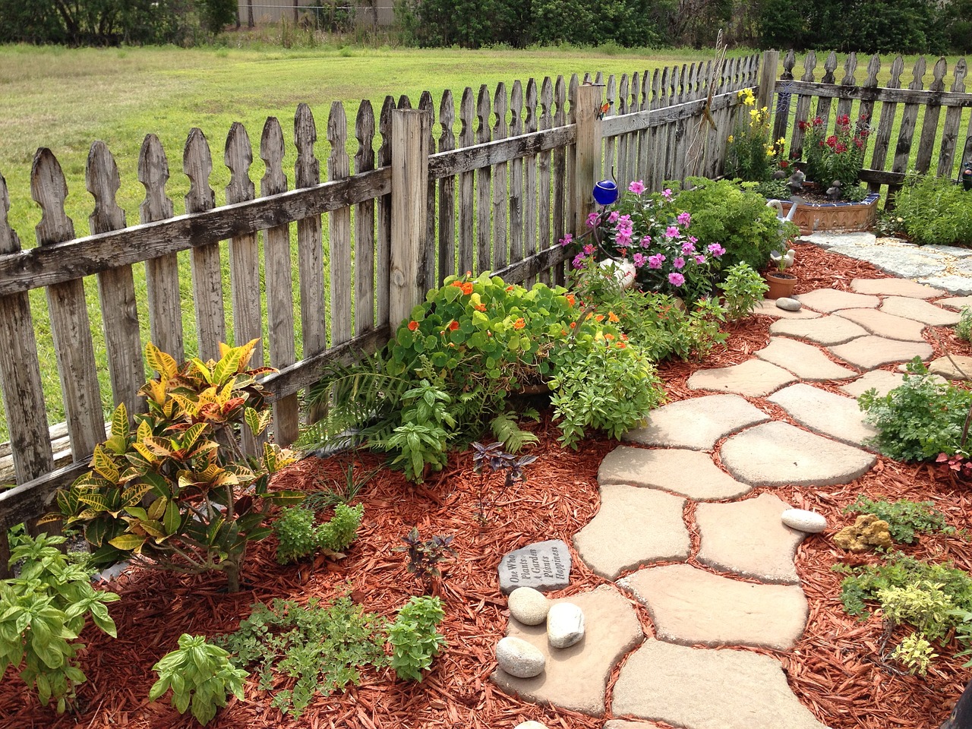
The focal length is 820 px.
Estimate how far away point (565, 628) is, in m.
2.63
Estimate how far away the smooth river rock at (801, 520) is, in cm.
316.4
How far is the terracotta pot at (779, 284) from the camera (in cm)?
587.5
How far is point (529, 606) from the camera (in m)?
2.73
